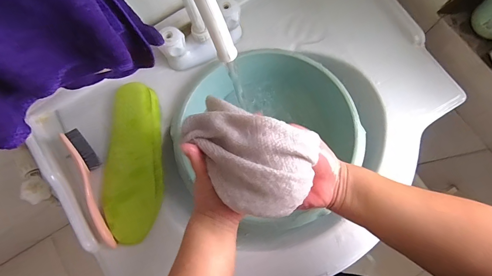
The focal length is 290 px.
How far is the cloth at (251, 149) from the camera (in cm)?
30.9
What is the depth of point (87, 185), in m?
0.424
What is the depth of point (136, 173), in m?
0.443
